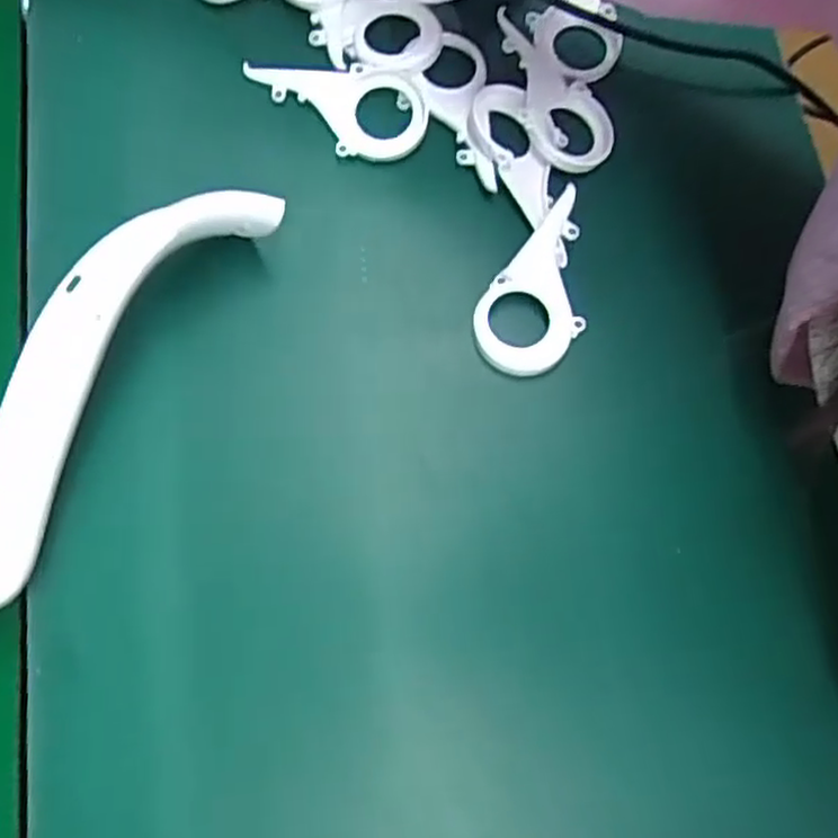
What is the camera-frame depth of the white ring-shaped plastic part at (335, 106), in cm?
38.5
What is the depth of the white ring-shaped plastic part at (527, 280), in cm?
35.9
